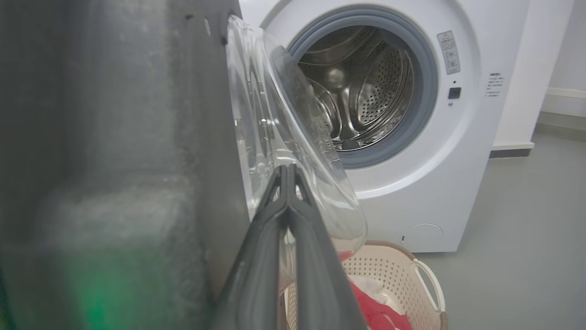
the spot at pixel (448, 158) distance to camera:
49.1 cm
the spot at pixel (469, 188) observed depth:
52.0 cm
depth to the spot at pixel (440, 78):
44.0 cm
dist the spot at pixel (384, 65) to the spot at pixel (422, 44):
26.3 cm
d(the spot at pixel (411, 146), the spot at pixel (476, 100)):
15.0 cm
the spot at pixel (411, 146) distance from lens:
50.8 cm
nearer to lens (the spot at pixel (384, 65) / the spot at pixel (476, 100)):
the spot at pixel (476, 100)
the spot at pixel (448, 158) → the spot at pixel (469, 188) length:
10.6 cm
